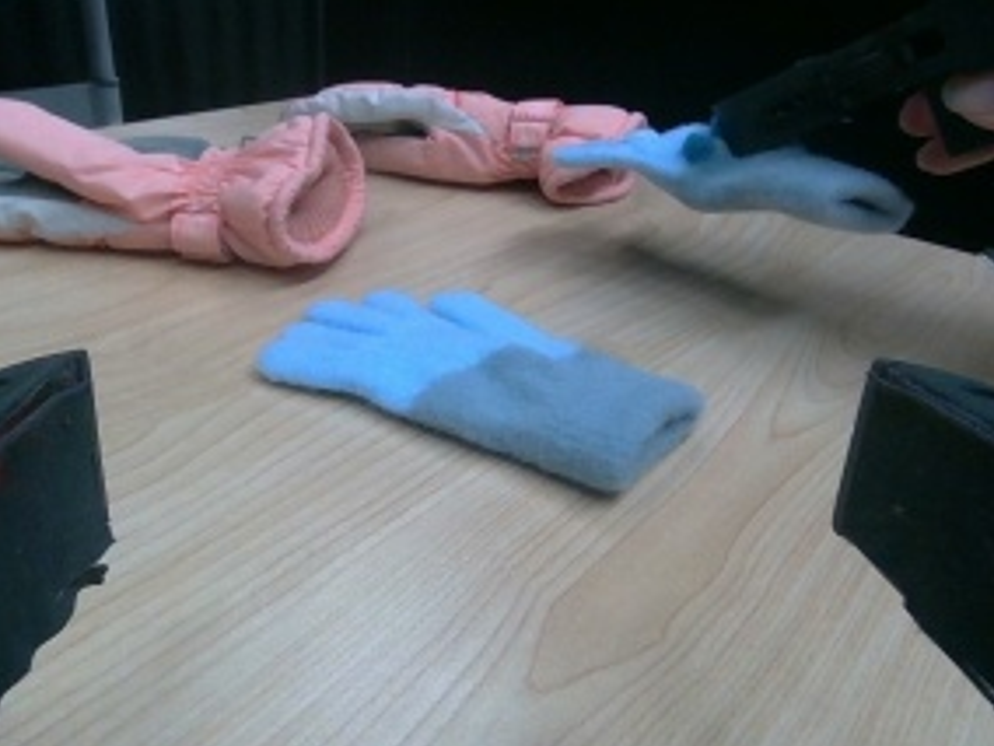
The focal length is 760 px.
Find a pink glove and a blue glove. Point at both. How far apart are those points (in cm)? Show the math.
Pink glove: at (257, 204), depth ≈ 29.5 cm
Blue glove: at (789, 180), depth ≈ 28.2 cm
Difference in the image plane ≈ 20.1 cm
Depth difference = 29.5 − 28.2 = 1.3 cm
Straight-line distance = √(difference in the image plane² + depth difference²) = √(20.1² + 1.3²) = 20.1 cm
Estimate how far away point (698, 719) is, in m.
0.148
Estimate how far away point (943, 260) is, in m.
0.374
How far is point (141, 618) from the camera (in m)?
0.164
